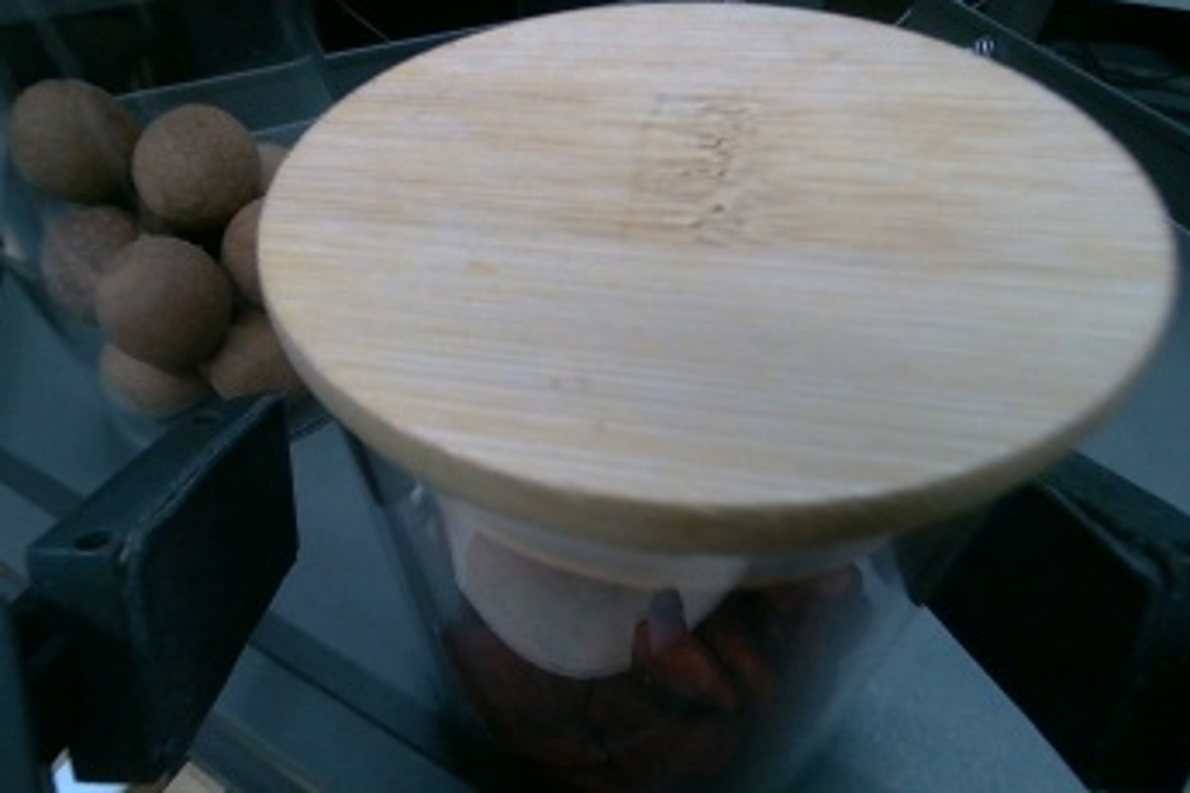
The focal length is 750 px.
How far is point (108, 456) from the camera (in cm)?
15.3
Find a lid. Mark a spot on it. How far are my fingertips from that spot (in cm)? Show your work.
Where the fingertips would meet: at (585, 422), depth ≈ 11.2 cm
Lid: at (719, 267), depth ≈ 5.2 cm
Forward = object depth − fingertip depth = 5.2 − 11.2 = -6.0 cm
Right of the fingertips ≈ 0.4 cm
Down from the fingertips ≈ -1.4 cm
Total distance = √(forward² + right² + down²) = √((-6.0)² + 0.4² + (-1.4)²) = 6.2 cm
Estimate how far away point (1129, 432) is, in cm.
14.4
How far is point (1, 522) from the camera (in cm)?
12.0
